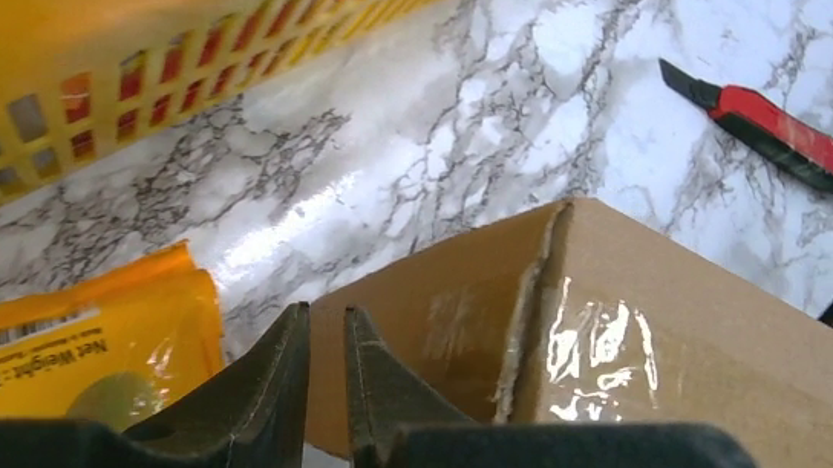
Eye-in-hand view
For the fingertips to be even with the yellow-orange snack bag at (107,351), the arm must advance 12 mm.
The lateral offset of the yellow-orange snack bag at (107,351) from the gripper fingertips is 69 mm to the left.
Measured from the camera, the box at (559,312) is 101 mm away.
